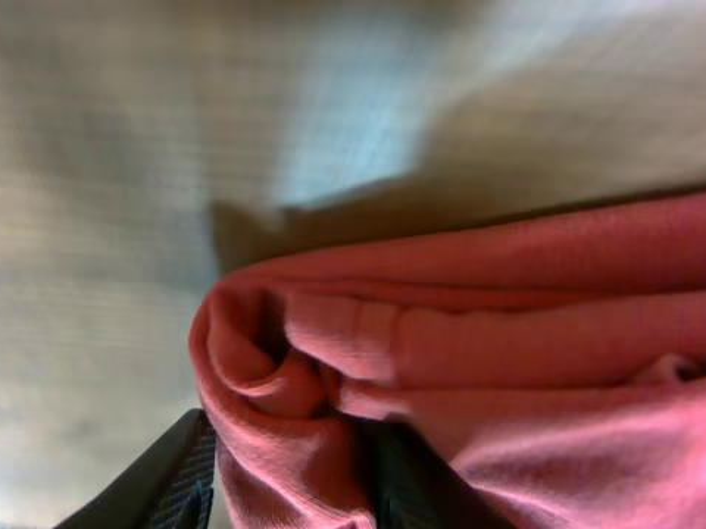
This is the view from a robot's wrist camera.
Prompt: Am I, at my fingertips, closer than 8.6 centimetres to the red cloth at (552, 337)? Format: JSON
Response: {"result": true}

